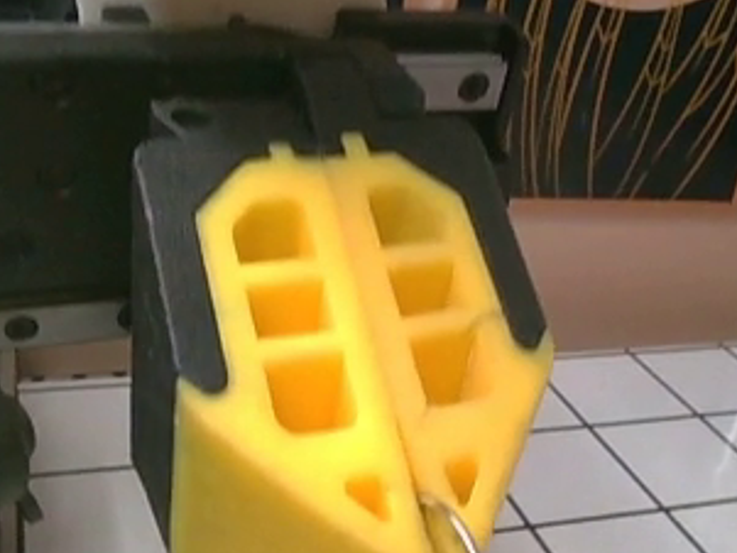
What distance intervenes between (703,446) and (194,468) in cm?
65.9

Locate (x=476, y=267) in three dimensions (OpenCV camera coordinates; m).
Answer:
(0.015, -0.001, 0.131)

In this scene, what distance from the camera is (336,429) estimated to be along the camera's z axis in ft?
0.402

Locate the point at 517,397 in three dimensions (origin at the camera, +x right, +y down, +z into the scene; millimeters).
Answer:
(19, 15, 122)

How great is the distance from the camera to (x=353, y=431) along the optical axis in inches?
4.47

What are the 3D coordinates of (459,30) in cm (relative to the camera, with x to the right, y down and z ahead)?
(1.6, -4.3, 17.3)

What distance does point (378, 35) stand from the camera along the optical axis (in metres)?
0.168

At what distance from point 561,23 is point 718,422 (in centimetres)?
33.5

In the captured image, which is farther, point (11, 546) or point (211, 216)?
point (11, 546)

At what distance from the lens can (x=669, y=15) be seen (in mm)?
804

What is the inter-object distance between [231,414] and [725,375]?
2.542ft

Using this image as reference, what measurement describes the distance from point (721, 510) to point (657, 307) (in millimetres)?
312

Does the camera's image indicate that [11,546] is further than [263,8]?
Yes

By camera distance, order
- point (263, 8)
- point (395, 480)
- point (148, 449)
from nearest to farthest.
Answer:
point (395, 480) → point (148, 449) → point (263, 8)

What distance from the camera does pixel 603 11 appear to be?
783mm

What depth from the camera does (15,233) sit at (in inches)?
5.98

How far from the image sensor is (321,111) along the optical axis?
0.457ft

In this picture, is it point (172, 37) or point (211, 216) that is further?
point (172, 37)

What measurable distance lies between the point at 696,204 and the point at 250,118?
2.684 feet

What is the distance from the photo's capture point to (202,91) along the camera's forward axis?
5.74 inches

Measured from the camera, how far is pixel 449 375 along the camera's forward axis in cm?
12.8

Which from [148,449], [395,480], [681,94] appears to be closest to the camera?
[395,480]

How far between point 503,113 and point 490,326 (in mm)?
66
